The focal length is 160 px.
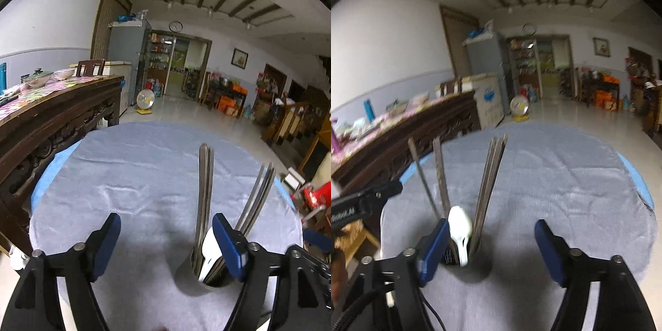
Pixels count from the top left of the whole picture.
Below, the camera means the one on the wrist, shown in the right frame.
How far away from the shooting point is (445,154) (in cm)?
65.0

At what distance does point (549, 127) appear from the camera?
0.739 m

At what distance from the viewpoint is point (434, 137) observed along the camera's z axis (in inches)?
28.75

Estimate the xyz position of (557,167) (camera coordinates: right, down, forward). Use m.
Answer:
(0.190, 0.004, 0.465)

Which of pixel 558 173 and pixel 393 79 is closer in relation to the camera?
pixel 558 173

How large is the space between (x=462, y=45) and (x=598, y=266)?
3373mm

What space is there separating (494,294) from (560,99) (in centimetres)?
463.6

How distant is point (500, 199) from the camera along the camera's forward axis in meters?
0.389

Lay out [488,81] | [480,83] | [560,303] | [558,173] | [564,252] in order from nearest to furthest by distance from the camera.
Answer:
[564,252]
[560,303]
[558,173]
[480,83]
[488,81]

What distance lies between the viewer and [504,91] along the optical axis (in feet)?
9.241

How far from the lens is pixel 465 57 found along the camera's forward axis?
8.108 feet

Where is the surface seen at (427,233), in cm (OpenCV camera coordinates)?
(-16.6, 16.1, 32.3)

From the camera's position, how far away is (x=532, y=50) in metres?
3.515

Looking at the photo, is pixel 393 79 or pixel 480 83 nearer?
pixel 393 79

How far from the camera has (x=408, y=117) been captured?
1.863 ft

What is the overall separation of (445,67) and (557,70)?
3399 millimetres

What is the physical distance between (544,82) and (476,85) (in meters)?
3.373
